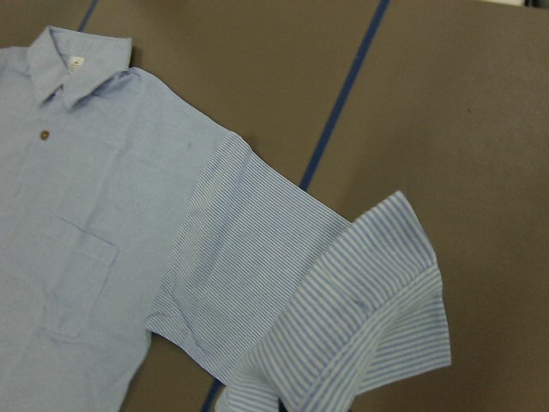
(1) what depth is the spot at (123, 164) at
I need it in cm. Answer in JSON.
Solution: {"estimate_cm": 46.7}
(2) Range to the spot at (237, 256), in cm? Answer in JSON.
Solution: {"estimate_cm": 39.9}
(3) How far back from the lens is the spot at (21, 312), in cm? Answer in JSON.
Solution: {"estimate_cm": 46.7}
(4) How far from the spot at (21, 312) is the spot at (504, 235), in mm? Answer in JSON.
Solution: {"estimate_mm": 519}
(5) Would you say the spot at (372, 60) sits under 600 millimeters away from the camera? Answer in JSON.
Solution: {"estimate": true}
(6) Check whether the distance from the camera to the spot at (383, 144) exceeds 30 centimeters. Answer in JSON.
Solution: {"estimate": true}
